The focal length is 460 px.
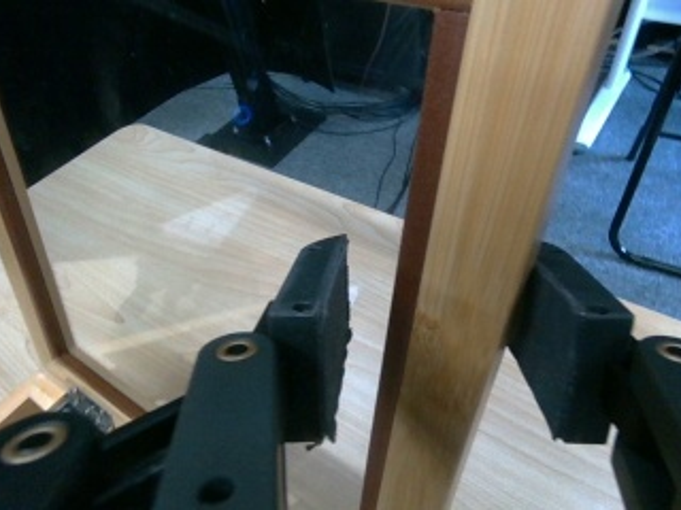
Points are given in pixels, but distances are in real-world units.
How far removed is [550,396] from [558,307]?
1.7 cm

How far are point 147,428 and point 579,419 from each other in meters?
0.068

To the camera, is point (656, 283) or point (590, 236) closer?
point (656, 283)

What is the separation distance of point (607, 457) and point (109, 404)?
0.274m

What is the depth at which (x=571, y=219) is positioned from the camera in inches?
45.22

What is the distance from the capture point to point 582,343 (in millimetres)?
70

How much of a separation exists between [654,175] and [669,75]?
1.435ft

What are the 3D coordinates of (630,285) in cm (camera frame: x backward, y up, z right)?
(-99.6, -7.1, 66.3)

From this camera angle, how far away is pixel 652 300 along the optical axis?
964mm

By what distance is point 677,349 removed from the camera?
65 millimetres

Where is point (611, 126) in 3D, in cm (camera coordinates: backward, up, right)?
(-135.4, 39.9, 83.9)

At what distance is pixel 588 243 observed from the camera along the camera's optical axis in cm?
109.0

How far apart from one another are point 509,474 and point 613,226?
3.244ft

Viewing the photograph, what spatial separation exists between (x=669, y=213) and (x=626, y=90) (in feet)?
1.923

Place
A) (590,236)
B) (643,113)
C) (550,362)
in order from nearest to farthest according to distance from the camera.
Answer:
(550,362)
(590,236)
(643,113)

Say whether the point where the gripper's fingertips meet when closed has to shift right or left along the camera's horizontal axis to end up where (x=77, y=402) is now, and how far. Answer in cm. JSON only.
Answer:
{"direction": "left", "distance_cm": 15.4}

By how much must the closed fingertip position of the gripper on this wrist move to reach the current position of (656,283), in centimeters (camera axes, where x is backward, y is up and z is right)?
(-87.6, -5.9, 70.0)

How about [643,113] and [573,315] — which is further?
[643,113]

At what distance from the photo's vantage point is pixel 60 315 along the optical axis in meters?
0.246

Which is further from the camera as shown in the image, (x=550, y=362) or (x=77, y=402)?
(x=77, y=402)

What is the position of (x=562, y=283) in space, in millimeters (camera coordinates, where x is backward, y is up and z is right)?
(-77, -5, 39)

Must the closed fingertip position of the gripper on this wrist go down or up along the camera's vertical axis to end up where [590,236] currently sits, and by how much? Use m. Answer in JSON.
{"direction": "up", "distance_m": 0.052}

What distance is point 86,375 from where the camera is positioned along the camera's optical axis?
25.5 centimetres

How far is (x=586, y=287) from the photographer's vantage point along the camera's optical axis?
0.076m

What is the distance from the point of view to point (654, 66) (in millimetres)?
1471

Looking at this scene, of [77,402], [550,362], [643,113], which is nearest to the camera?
[550,362]

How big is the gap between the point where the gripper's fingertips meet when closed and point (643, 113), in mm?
1630
